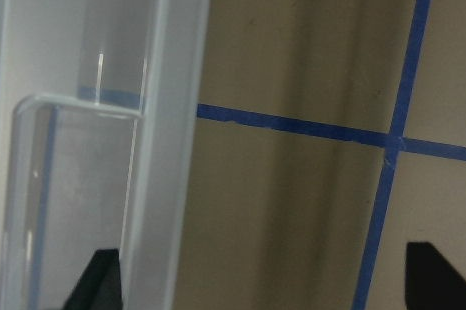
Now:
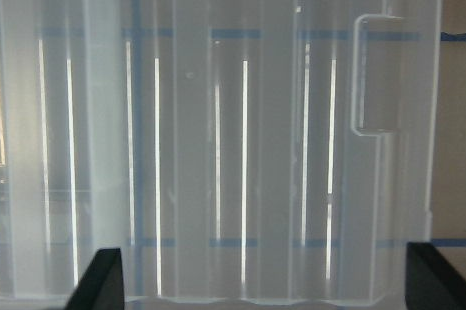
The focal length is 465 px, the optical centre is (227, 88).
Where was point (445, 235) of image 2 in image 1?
out of view
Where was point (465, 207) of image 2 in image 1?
out of view
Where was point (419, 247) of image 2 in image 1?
on the gripper
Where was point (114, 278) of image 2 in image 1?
on the gripper
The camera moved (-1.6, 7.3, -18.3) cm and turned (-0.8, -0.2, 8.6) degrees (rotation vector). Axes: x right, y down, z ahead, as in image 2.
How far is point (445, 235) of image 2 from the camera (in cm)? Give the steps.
Same point in image 1: out of view, so can't triangulate
Estimated depth ≈ 54.4 cm
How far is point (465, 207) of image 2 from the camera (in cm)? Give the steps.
Same point in image 1: out of view, so can't triangulate
Estimated depth ≈ 54.0 cm
